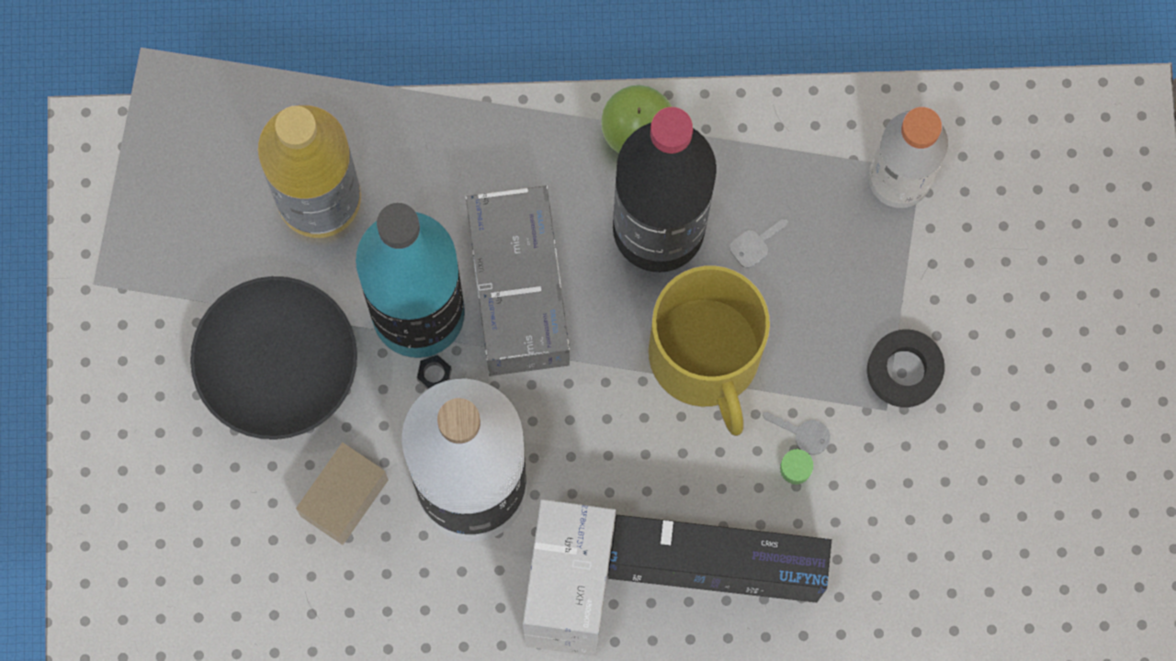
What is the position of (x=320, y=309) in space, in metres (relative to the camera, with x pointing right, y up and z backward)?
(-0.216, 0.017, -2.383)

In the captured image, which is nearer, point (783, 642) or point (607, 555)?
point (607, 555)

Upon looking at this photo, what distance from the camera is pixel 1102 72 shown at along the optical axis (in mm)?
2448

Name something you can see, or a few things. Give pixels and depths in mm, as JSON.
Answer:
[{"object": "mug", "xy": [709, 339], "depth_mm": 2394}]

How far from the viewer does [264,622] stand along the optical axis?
2349mm

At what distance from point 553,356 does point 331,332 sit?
0.18m

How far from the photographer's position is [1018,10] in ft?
10.80

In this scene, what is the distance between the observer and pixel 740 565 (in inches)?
89.16

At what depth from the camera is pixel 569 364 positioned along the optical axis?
2384 millimetres

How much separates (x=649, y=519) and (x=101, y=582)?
0.45 metres

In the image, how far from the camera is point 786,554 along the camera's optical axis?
7.437ft

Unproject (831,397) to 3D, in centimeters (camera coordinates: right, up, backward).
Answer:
(19.7, -5.4, -238.9)

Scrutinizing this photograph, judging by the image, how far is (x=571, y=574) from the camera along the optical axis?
218.7 cm

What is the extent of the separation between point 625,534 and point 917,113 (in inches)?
15.56

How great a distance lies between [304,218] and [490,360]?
0.19 m

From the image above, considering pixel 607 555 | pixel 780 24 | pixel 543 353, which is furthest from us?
pixel 780 24

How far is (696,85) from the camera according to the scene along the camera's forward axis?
2443 mm

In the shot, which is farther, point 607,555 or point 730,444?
point 730,444
